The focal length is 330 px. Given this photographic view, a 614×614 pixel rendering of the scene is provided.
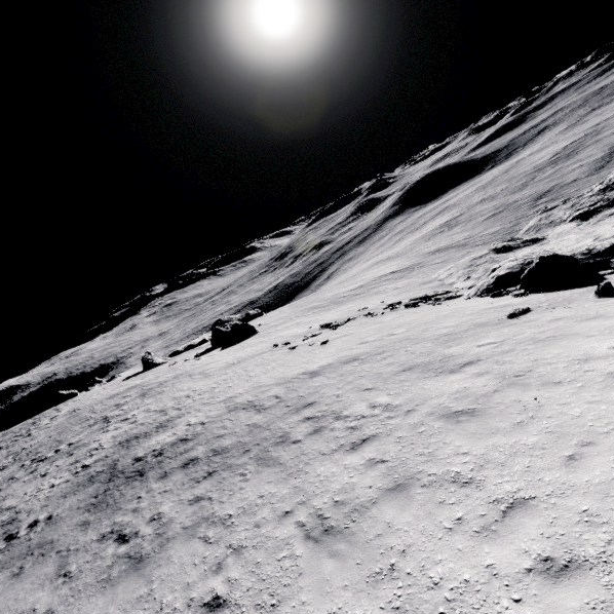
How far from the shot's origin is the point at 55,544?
38.8ft

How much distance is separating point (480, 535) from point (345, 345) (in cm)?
1444

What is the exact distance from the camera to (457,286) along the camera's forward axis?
98.0 feet

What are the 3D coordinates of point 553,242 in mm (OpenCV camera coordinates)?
(21608, -5575, 28186)

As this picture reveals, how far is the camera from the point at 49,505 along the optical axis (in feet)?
50.9

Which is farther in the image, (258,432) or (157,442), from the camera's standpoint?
(157,442)

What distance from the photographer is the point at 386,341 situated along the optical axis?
1697cm

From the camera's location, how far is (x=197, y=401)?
19.5m

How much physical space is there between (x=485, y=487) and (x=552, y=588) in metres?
1.92

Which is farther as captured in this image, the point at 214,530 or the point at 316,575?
the point at 214,530

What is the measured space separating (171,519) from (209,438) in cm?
415

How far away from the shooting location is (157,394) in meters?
26.0

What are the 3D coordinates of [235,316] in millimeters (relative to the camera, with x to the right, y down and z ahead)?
(-15679, 2233, 72962)

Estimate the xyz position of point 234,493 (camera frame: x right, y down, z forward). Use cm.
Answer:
(-205, 531, 944)

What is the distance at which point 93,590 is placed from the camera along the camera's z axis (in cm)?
852

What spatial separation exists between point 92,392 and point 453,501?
5076cm

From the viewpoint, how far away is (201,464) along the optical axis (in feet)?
39.6

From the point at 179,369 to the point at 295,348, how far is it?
52.8 feet

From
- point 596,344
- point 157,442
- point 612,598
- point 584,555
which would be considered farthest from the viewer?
point 157,442

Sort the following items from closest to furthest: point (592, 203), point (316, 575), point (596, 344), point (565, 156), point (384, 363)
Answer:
point (316, 575) < point (596, 344) < point (384, 363) < point (592, 203) < point (565, 156)

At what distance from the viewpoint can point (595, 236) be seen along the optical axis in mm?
22993

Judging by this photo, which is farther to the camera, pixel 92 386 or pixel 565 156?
pixel 565 156

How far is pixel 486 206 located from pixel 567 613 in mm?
76531
